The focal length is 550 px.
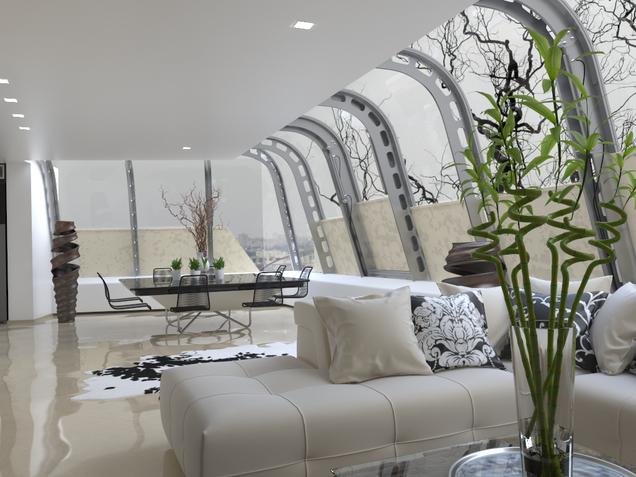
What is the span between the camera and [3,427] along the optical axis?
3.90 m

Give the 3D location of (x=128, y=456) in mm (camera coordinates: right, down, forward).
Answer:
(-1129, 1296, 3278)

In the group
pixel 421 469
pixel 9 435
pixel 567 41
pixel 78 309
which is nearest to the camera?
pixel 421 469

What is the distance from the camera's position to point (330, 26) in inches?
166

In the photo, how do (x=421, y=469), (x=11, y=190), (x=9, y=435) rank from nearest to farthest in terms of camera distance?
(x=421, y=469), (x=9, y=435), (x=11, y=190)

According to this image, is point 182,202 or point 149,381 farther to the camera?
point 182,202

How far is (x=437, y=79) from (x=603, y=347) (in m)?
3.86

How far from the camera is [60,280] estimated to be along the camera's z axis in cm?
978

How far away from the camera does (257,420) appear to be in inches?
95.1

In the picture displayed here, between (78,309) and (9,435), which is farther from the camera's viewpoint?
(78,309)

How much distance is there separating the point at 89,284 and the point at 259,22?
8527 mm

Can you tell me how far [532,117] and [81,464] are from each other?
466 centimetres

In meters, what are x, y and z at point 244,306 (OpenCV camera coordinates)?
(-1.05, 0.97, 7.84)

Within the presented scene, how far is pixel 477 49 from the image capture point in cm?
534

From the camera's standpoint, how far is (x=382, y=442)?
2592 mm

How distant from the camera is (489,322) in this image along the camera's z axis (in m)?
3.49

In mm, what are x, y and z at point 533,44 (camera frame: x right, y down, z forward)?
(1903, -1716, 4871)

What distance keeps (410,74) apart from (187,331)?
16.4 ft

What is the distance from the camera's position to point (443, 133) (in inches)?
255

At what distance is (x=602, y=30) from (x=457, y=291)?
2476 millimetres

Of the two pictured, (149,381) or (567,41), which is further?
(149,381)

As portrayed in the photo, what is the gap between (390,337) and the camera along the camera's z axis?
3060mm

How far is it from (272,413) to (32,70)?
13.8ft
